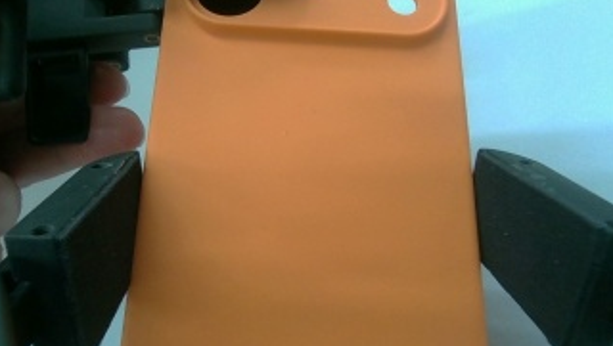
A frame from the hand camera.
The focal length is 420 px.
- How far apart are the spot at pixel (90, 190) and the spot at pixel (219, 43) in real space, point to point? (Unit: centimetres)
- 4.7 cm
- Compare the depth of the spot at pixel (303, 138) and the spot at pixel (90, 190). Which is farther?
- the spot at pixel (303, 138)
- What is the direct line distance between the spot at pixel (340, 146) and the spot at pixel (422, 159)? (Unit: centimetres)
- 1.8 cm
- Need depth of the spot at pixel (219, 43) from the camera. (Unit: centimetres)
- 9.9 cm
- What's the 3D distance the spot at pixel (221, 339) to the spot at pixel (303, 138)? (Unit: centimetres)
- 4.5 cm
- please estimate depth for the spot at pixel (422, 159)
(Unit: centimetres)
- 9.4 cm
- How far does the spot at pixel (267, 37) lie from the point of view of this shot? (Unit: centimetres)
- 10.1 cm
